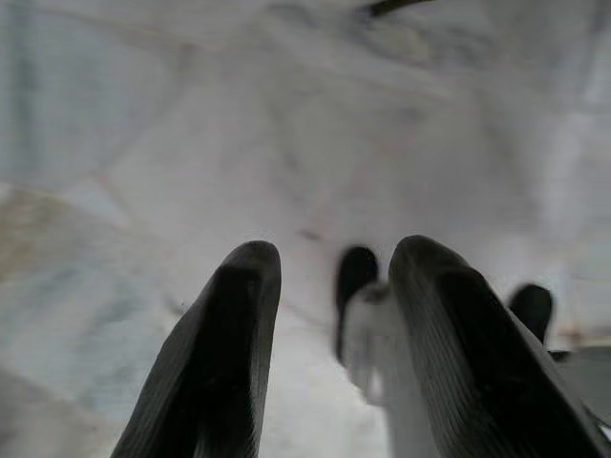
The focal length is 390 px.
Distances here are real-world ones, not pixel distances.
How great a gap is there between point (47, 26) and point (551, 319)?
1.094m

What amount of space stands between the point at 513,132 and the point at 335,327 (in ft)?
1.592

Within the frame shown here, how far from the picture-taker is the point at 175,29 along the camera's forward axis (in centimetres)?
77.6

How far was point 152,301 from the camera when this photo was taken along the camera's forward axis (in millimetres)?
667

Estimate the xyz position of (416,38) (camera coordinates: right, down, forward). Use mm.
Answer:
(200, -342, 702)

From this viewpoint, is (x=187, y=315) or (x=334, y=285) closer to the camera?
(x=187, y=315)

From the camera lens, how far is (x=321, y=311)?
652mm

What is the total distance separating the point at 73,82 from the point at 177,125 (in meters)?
0.245

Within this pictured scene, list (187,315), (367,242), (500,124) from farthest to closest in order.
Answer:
(500,124), (367,242), (187,315)

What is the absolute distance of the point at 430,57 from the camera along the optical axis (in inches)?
27.86

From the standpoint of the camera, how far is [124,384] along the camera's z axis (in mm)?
679

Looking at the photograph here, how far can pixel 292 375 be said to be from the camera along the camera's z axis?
2.168 feet

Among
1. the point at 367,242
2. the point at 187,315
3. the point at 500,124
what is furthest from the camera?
the point at 500,124

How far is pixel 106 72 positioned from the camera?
2.571 feet

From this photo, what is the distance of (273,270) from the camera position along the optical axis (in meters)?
0.093

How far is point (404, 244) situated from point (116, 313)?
2.268 ft

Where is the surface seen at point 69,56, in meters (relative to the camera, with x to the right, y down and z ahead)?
(-0.479, -0.348, 0.792)

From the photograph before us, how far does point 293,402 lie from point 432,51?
0.669 m

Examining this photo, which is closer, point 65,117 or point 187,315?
point 187,315

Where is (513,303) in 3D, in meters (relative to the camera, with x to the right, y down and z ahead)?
(0.337, 0.123, 0.634)

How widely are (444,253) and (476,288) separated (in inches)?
0.71

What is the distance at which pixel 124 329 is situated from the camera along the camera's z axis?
0.675m

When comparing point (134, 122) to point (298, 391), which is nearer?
point (298, 391)
